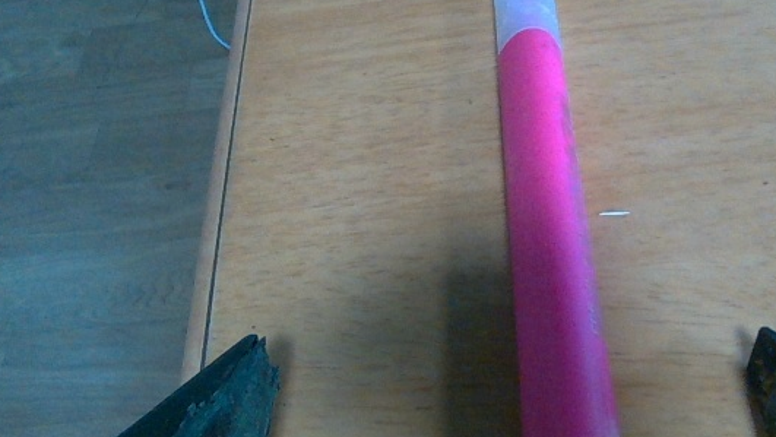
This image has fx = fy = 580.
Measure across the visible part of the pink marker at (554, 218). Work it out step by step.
Physical size ≈ 1.4 cm
Edge pixels: (509, 224), (584, 215)
Apparent size = √((584 - 509)² + (224 - 215)²) = 76 px
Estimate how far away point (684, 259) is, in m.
0.113
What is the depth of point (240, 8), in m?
0.166
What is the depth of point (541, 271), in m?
0.101
